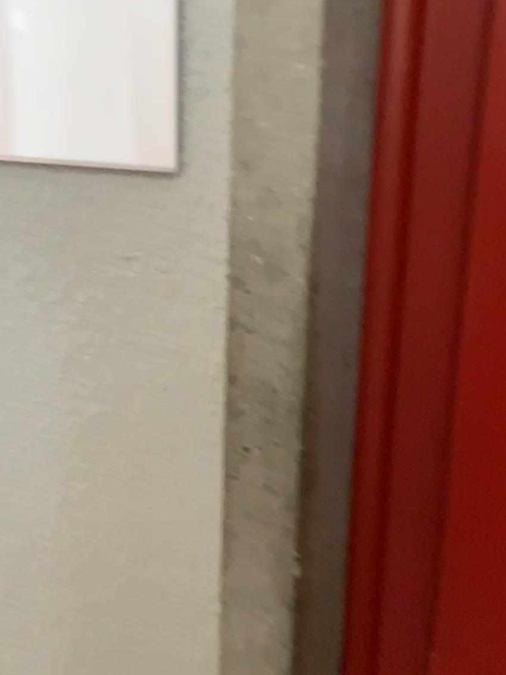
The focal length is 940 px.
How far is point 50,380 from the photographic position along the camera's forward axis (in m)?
0.81

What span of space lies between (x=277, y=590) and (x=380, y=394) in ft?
0.57

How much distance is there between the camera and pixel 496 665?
80 centimetres

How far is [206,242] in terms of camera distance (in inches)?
28.2

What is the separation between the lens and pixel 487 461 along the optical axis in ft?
2.49

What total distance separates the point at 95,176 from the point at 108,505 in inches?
11.2

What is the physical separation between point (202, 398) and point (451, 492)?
222 millimetres

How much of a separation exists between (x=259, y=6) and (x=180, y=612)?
503mm

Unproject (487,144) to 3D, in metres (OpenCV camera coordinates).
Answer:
(0.17, -0.14, 0.69)

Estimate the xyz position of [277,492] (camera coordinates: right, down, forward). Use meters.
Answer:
(0.02, 0.12, 0.72)

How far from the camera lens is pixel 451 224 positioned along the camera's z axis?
28.9 inches

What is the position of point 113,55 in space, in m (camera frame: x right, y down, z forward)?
(-0.11, -0.21, 0.70)

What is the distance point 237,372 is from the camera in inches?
28.3

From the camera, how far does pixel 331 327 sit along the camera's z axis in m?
0.72

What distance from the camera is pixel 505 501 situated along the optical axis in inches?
30.1

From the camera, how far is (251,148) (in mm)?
663

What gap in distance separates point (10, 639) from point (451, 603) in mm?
411

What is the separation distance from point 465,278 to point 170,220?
23 centimetres
